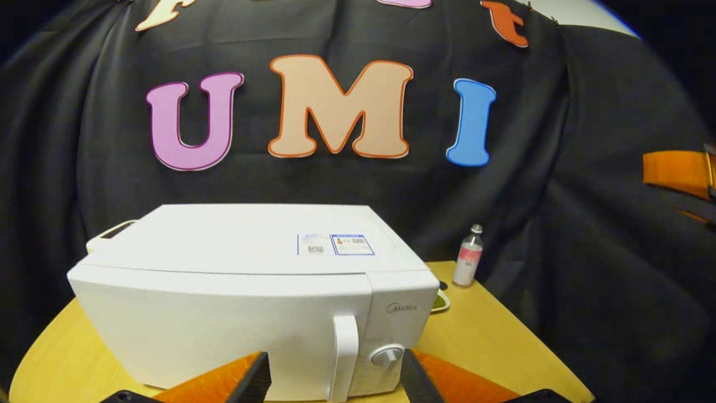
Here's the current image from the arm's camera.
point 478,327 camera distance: 45.6 centimeters
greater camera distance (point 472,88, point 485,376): point 472,88
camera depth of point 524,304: 81.6 centimeters
